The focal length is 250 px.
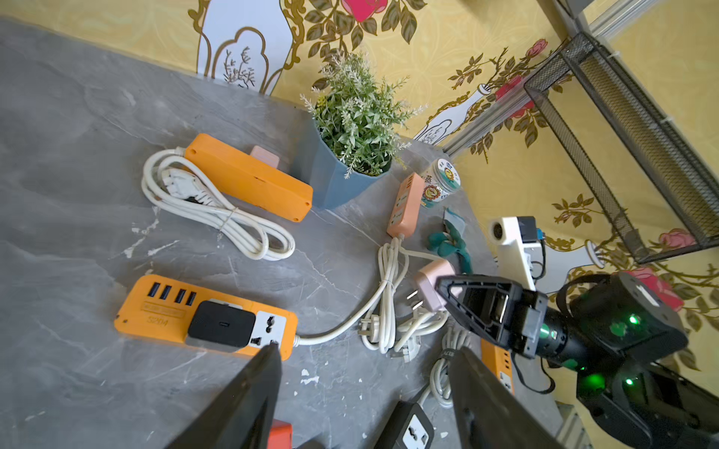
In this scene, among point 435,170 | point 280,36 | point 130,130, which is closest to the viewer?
point 130,130

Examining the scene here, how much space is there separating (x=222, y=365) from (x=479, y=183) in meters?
0.796

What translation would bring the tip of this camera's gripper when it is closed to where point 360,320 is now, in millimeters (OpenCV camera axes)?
(-2, 94, 282)

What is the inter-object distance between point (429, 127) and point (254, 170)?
0.574 m

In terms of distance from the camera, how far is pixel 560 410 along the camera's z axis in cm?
59.4

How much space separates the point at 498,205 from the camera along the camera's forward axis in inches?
29.98

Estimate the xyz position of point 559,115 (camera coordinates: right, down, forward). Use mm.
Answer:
(492, -238, 623)

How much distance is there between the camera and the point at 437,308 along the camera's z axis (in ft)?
0.879

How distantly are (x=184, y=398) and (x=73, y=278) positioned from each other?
14.3cm

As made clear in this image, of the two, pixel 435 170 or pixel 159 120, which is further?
pixel 435 170

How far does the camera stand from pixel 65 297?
0.219m

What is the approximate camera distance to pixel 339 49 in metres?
0.454

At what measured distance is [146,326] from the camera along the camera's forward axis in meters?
0.219

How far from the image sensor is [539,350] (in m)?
0.247

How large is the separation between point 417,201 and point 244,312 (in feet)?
1.238

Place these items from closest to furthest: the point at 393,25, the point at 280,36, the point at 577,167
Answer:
the point at 280,36 < the point at 393,25 < the point at 577,167

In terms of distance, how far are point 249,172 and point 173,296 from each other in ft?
0.496

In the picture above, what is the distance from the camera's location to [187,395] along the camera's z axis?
237 mm

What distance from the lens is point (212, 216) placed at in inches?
11.77

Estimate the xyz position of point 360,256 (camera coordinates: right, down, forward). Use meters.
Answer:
(-0.001, 0.063, 0.432)

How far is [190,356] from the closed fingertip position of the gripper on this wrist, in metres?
0.245

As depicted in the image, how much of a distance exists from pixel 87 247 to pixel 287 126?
0.313m

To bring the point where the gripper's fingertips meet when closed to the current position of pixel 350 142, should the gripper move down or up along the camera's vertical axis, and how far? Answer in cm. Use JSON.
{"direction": "up", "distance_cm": 13.8}

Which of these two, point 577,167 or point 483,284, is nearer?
point 483,284

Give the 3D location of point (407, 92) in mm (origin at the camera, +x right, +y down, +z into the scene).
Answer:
(108, -278, 595)

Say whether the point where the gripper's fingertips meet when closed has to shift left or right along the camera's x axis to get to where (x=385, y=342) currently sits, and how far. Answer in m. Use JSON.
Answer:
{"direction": "right", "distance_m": 0.033}

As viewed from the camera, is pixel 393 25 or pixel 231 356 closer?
pixel 231 356
